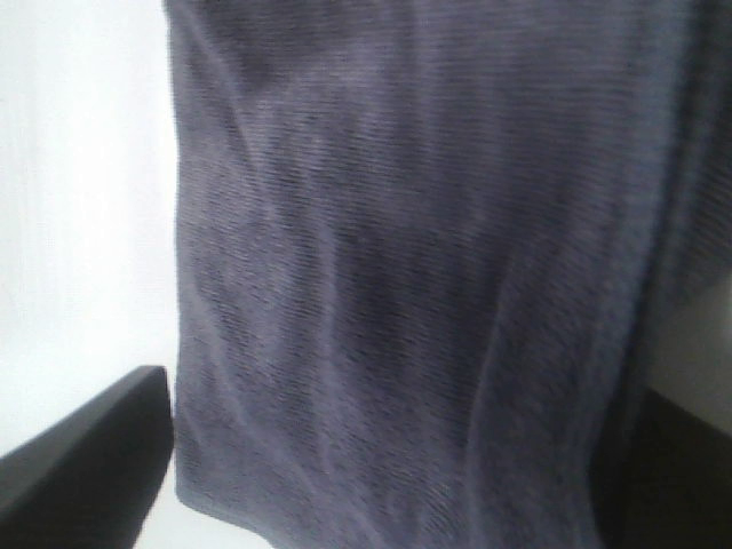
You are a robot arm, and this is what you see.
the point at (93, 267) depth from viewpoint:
0.188 m
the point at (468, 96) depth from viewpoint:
0.091 m
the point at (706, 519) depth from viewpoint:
0.078 m
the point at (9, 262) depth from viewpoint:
0.223 m
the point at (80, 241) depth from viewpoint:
0.190 m
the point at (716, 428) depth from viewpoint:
0.090 m
